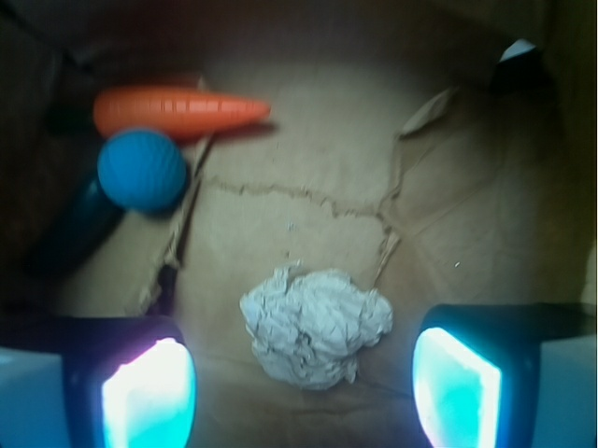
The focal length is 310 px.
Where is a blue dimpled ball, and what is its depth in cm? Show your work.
Position in the image: (142, 170)
Edges: (98, 171), (186, 171)
Span in pixels = 186 - 98 = 88 px
Actual span ≈ 3.9 cm
Distance = focal length * actual span / span in pixels = 310 * 3.9 / 88 = 13.7 cm
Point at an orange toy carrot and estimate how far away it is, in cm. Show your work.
Position in the image: (185, 114)
Edges: (93, 110), (267, 115)
Span in pixels = sqrt((267 - 93)^2 + (115 - 110)^2) = 174 px
Actual span ≈ 8.9 cm
Distance = focal length * actual span / span in pixels = 310 * 8.9 / 174 = 15.9 cm
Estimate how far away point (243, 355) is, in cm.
15.1
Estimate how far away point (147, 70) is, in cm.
17.6
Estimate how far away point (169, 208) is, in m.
0.165
